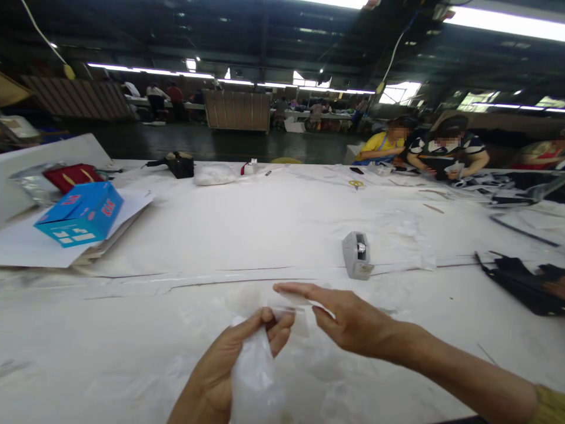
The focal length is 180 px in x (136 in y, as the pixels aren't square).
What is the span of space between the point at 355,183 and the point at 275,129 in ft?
18.142

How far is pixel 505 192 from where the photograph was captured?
1315mm

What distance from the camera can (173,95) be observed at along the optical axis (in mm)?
5256

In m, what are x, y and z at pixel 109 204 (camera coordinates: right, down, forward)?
(-0.679, -0.041, 0.704)

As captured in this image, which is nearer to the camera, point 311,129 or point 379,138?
point 379,138

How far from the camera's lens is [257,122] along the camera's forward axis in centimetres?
494.8

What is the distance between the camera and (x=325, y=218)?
3.098 feet

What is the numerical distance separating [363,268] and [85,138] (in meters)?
1.669

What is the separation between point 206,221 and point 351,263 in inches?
25.96

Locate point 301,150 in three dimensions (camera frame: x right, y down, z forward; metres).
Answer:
(0.544, -2.272, 4.939)

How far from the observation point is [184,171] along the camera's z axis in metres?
1.179

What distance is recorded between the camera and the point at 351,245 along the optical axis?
0.720 metres

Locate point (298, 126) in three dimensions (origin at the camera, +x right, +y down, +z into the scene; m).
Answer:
(0.535, -3.772, 5.783)

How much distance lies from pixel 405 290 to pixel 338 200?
0.646 m

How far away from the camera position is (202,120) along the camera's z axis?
22.661 ft

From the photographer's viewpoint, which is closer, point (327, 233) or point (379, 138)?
point (327, 233)

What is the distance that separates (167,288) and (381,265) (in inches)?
29.91

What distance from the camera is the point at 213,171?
3.637ft

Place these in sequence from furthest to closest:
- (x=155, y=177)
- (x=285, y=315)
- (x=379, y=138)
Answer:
(x=379, y=138) → (x=155, y=177) → (x=285, y=315)

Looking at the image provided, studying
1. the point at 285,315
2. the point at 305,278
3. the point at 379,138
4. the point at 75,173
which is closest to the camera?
the point at 285,315

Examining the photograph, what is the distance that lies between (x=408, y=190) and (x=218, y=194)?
133.1 cm

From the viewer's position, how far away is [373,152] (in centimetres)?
166.6

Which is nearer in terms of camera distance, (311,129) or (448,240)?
(448,240)
